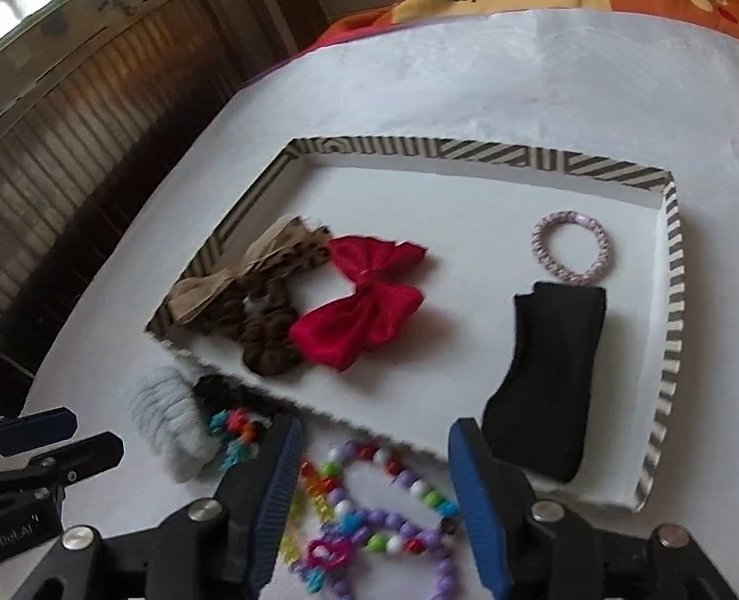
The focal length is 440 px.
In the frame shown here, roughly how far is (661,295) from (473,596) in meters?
0.202

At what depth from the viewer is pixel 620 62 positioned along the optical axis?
32.2cm

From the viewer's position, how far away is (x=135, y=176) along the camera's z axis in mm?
563

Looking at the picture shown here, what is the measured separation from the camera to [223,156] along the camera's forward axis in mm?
485

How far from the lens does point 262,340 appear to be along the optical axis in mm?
277

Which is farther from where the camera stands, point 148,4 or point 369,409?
point 148,4

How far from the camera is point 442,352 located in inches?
9.99

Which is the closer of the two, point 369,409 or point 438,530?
point 438,530

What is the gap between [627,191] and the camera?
270mm

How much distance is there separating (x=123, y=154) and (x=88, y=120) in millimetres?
80

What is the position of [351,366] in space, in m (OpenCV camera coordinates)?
(-0.011, 0.041, 0.266)

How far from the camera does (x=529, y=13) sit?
1.208ft

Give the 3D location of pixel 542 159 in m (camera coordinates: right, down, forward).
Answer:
(0.127, -0.104, 0.290)

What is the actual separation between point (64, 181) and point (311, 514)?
1.726 ft

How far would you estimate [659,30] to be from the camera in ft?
0.999

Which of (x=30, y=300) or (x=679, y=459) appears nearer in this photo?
(x=679, y=459)

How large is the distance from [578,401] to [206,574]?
17.2 cm

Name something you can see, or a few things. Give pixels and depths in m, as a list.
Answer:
- striped tray [669, 329]: 0.192 m
